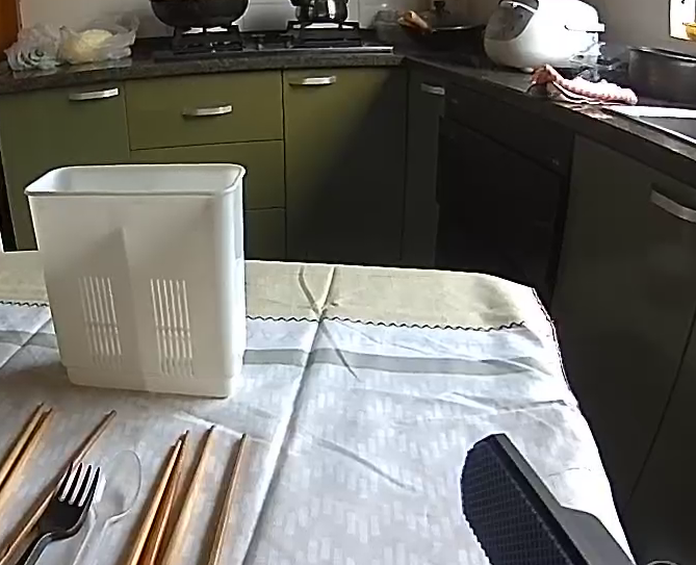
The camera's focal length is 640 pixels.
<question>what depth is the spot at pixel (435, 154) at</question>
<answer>The depth is 181.4 cm.</answer>
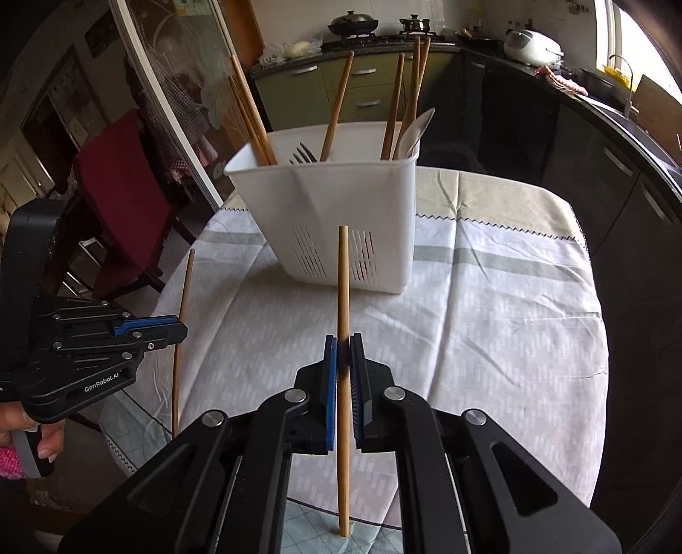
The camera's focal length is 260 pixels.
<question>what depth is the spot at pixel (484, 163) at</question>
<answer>The depth is 129.3 cm.</answer>
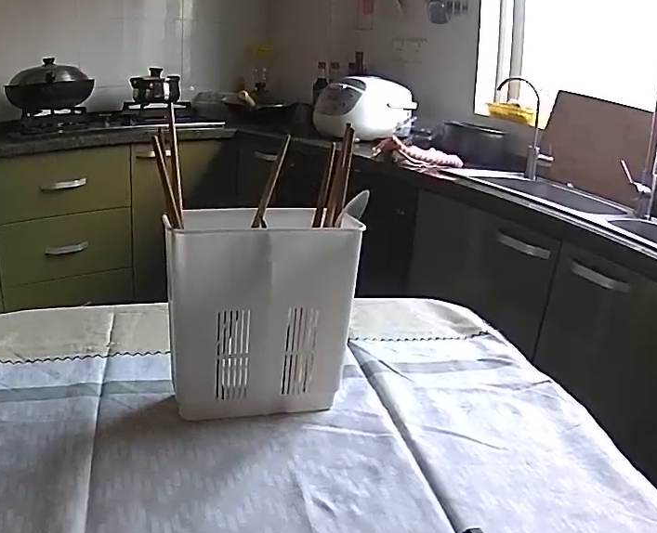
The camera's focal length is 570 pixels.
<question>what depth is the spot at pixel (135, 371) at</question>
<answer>The depth is 49.2 cm.</answer>
